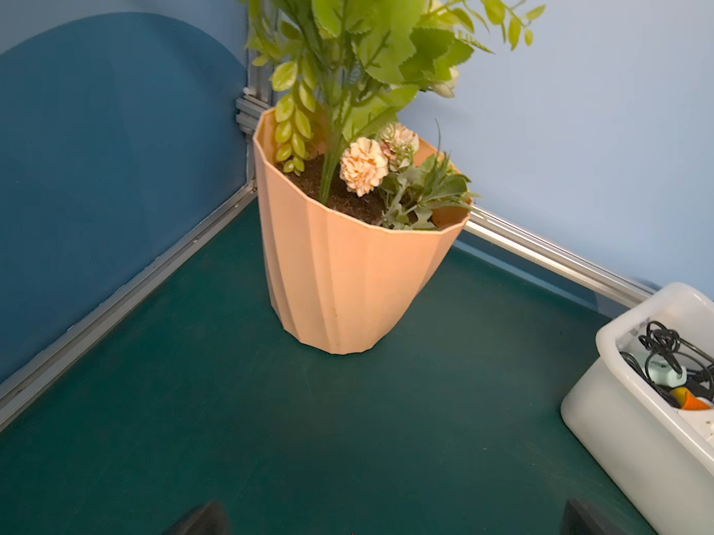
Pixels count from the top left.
Prompt: Would moving the gripper 100 mm in its pointing direction leave it still before the flower pot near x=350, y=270? True or false?
Response: True.

Prompt: Hey, is the hand aimed at the flower pot to within about 50 mm? True or false?
Response: True.

